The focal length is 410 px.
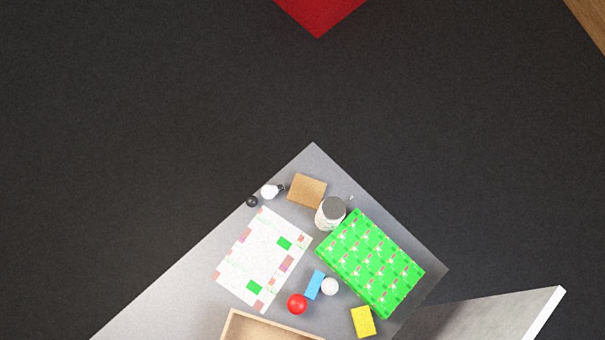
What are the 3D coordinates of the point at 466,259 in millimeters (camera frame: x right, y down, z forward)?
(932, 509, 2353)

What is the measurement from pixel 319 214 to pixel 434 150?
1492 millimetres

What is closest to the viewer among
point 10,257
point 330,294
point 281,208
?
point 330,294

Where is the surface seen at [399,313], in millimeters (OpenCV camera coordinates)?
(321, 475, 1366)

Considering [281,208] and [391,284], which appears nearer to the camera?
[391,284]

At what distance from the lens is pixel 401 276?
1.355m

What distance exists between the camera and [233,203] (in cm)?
234.8

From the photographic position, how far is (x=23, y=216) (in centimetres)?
222.0

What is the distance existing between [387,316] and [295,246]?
371mm

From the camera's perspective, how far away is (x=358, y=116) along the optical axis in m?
2.630

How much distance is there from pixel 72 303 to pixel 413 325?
5.474 feet

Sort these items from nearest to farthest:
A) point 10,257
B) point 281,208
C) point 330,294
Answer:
point 330,294, point 281,208, point 10,257

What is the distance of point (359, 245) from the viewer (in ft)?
4.527

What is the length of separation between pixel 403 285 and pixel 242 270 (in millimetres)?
530

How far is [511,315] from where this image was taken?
1135 mm

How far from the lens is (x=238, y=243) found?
140.3cm

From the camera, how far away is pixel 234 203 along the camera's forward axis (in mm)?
2349

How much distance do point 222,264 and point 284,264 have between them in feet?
0.677

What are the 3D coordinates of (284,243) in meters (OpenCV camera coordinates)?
(-0.064, 0.250, 1.417)

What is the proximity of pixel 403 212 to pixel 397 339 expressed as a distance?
77.8 cm

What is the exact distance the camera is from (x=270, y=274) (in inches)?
54.12

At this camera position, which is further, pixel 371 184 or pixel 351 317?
pixel 371 184

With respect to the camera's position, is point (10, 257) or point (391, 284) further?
point (10, 257)
